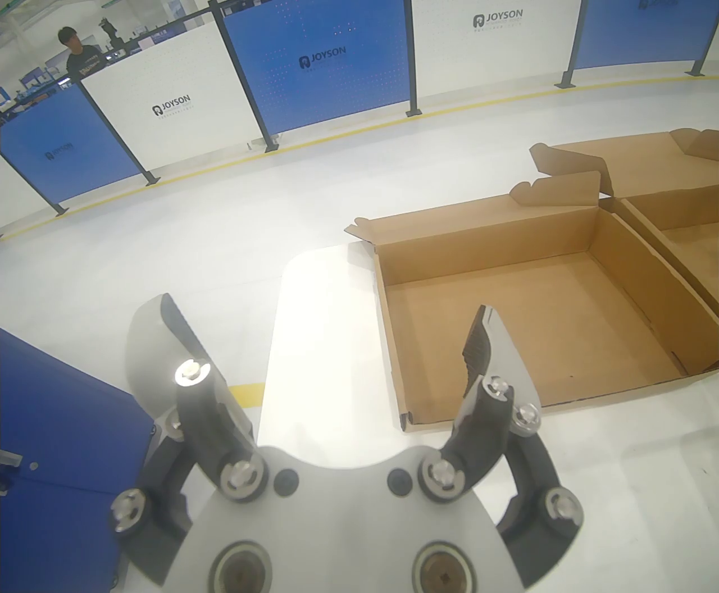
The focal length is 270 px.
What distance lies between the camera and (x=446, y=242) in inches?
14.66

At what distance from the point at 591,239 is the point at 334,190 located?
1934 millimetres

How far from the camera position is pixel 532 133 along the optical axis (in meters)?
2.005

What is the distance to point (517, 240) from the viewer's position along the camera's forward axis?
0.369 metres

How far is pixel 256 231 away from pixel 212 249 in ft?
1.172

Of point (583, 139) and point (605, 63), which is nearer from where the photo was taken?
point (583, 139)

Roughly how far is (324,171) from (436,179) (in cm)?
97.4

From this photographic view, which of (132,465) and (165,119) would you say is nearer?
(132,465)

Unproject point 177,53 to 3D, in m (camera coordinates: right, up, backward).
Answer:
(-1.547, 2.191, -2.232)

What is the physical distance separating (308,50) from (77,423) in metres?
3.055

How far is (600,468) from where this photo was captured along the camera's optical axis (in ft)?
0.740

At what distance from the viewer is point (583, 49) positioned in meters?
2.196

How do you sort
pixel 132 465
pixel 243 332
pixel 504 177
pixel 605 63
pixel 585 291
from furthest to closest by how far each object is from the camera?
pixel 605 63, pixel 504 177, pixel 243 332, pixel 132 465, pixel 585 291

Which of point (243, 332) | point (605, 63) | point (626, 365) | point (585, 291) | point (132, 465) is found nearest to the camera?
point (626, 365)

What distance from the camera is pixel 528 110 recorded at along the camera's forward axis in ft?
7.453

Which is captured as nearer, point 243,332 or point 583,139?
point 243,332

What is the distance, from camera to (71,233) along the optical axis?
9.213ft

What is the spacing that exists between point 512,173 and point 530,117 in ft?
3.136

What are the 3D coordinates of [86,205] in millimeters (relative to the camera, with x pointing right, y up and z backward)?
(-3414, 1177, -3270)

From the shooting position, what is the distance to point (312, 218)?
6.314 feet

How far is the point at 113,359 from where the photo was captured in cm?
146.3

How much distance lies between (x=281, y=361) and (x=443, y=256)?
27.3 centimetres

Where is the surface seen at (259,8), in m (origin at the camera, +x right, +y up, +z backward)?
(-0.741, 2.372, -2.030)
